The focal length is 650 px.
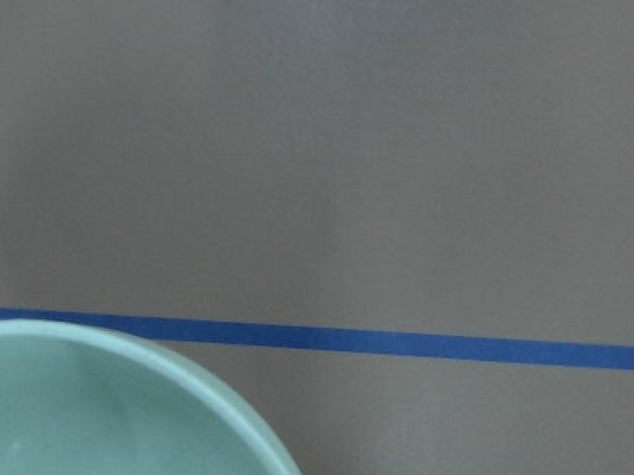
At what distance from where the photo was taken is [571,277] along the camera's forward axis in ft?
0.921

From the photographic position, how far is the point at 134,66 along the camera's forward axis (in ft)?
0.915

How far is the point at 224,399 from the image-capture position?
172mm

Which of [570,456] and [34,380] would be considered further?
[570,456]

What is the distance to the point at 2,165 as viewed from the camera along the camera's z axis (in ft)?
0.924

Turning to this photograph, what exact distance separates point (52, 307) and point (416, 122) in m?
0.180

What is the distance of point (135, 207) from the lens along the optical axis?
28.2 centimetres

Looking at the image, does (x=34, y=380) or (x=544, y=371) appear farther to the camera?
(x=544, y=371)

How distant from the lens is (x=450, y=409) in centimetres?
28.4

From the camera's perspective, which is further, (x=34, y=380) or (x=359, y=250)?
(x=359, y=250)

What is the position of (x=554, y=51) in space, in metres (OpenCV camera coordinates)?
(0.098, -0.077, 0.276)

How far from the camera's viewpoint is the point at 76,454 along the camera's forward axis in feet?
0.619

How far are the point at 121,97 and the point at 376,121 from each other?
11.1 cm

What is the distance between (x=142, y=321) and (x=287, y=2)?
0.499 ft

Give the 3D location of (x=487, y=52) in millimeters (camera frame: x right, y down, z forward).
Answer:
(71, -77, 276)

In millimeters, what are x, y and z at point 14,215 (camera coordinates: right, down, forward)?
(-135, -10, 283)

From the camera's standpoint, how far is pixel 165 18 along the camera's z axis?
0.910 ft

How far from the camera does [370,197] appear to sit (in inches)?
11.03

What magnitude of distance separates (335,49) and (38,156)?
138 millimetres

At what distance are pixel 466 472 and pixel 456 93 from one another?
0.163 meters

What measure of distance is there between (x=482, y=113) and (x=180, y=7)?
5.37 inches
